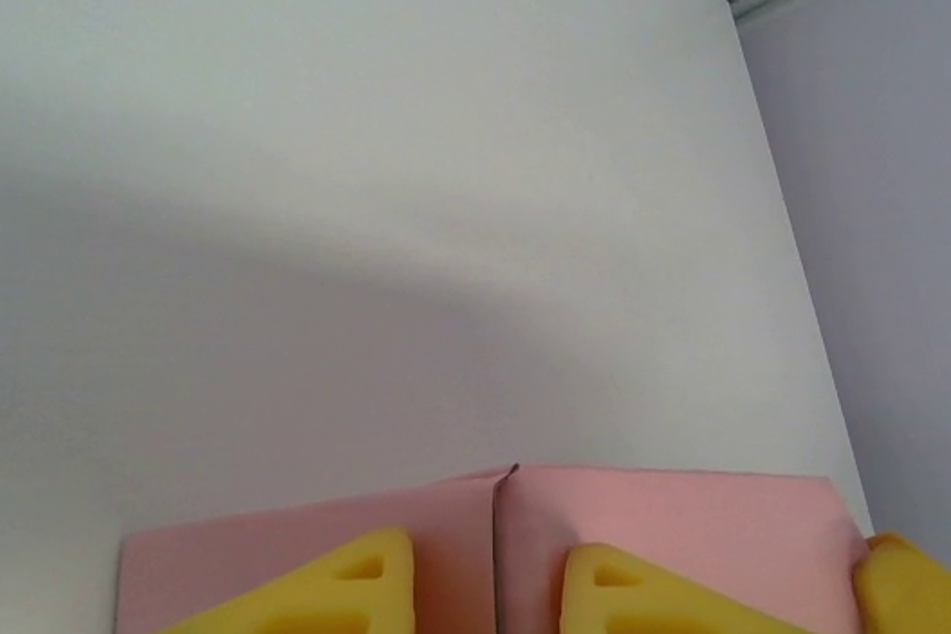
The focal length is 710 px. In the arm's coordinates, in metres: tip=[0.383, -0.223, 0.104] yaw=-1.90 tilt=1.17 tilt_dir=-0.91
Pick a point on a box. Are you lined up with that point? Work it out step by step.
Box: pixel (692, 513)
Spot straight below the gripper: (140, 595)
Gap right in the image ≈ 0.042 m
Gap up in the image ≈ 0.012 m
Image right, in the arm's axes = (cos(yaw), sin(yaw)) = (cos(-1.90), sin(-1.90)) = (-0.323, -0.946)
Image up, in the arm's axes = (-sin(yaw), cos(yaw)) = (0.946, -0.323)
Move = gap right · image right + gap up · image up = 0.042 · (-0.323, -0.946) + 0.012 · (0.946, -0.323) = (-0.002, -0.044) m
Goal = tip + move = (0.383, -0.223) + (-0.002, -0.044) = (0.381, -0.267) m
Distance to move = √((-0.002)² + (-0.044)²) = 0.044 m
Lined up (within 0.02 m)? 0.044 ≥ 0.02, so no
